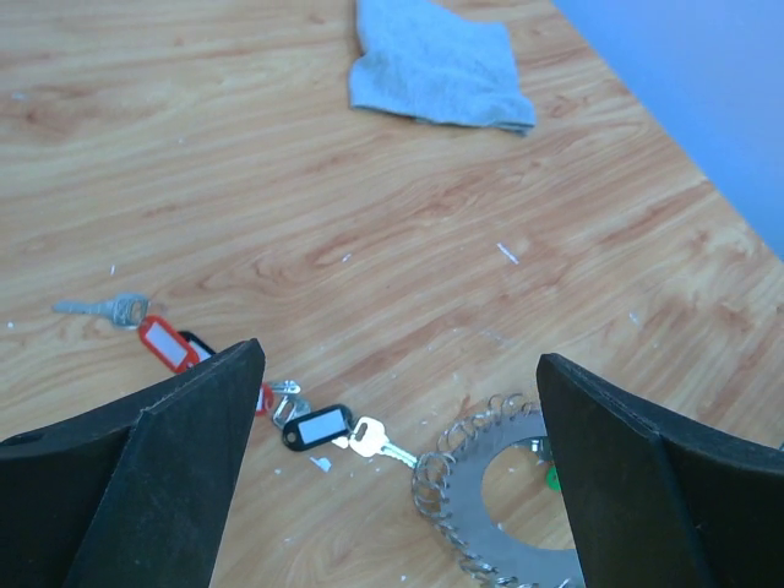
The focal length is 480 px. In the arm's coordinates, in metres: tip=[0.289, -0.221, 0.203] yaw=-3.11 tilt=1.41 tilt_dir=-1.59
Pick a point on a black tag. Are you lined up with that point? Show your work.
Black tag: at (314, 429)
Spot straight below the gripper: (306, 468)
Gap right in the image ≈ 0.002 m
Gap up in the image ≈ 0.024 m
Image right, in the arm's axes = (cos(yaw), sin(yaw)) = (cos(-3.11), sin(-3.11)) = (-1.000, -0.032)
Image up, in the arm's axes = (-sin(yaw), cos(yaw)) = (0.032, -1.000)
Move = gap right · image right + gap up · image up = 0.002 · (-1.000, -0.032) + 0.024 · (0.032, -1.000) = (-0.001, -0.024) m
New position = tip + move = (0.289, -0.221) + (-0.001, -0.024) = (0.288, -0.245) m
Length of the move = √((-0.001)² + (-0.024)²) = 0.024 m
Lined up (within 0.02 m)? 0.024 ≥ 0.02, so no
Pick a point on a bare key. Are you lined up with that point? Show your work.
Bare key: at (369, 440)
Spot straight below the gripper: (306, 468)
Gap right in the image ≈ 0.040 m
Gap up in the image ≈ 0.022 m
Image right, in the arm's axes = (cos(yaw), sin(yaw)) = (cos(-3.11), sin(-3.11)) = (-1.000, -0.032)
Image up, in the arm's axes = (-sin(yaw), cos(yaw)) = (0.032, -1.000)
Move = gap right · image right + gap up · image up = 0.040 · (-1.000, -0.032) + 0.022 · (0.032, -1.000) = (-0.039, -0.023) m
New position = tip + move = (0.289, -0.221) + (-0.039, -0.023) = (0.250, -0.244) m
Length of the move = √((-0.039)² + (-0.023)²) = 0.045 m
Lined up (within 0.02 m)? 0.045 ≥ 0.02, so no
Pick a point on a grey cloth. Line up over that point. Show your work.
Grey cloth: at (434, 66)
Spot straight below the gripper: (306, 468)
Gap right in the image ≈ 0.078 m
Gap up in the image ≈ 0.402 m
Image right, in the arm's axes = (cos(yaw), sin(yaw)) = (cos(-3.11), sin(-3.11)) = (-1.000, -0.032)
Image up, in the arm's axes = (-sin(yaw), cos(yaw)) = (0.032, -1.000)
Move = gap right · image right + gap up · image up = 0.078 · (-1.000, -0.032) + 0.402 · (0.032, -1.000) = (-0.065, -0.404) m
New position = tip + move = (0.289, -0.221) + (-0.065, -0.404) = (0.224, -0.625) m
Length of the move = √((-0.065)² + (-0.404)²) = 0.409 m
Lined up to begin with (within 0.02 m)? 0.409 ≥ 0.02, so no
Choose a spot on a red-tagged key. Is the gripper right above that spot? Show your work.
Red-tagged key: at (159, 336)
Spot straight below the gripper: (306, 468)
Gap right in the image ≈ -0.104 m
Gap up in the image ≈ 0.069 m
Image right, in the arm's axes = (cos(yaw), sin(yaw)) = (cos(-3.11), sin(-3.11)) = (-1.000, -0.032)
Image up, in the arm's axes = (-sin(yaw), cos(yaw)) = (0.032, -1.000)
Move = gap right · image right + gap up · image up = -0.104 · (-1.000, -0.032) + 0.069 · (0.032, -1.000) = (0.106, -0.066) m
New position = tip + move = (0.289, -0.221) + (0.106, -0.066) = (0.395, -0.287) m
Length of the move = √(0.106² + (-0.066)²) = 0.125 m
Lined up (within 0.02 m)? 0.125 ≥ 0.02, so no
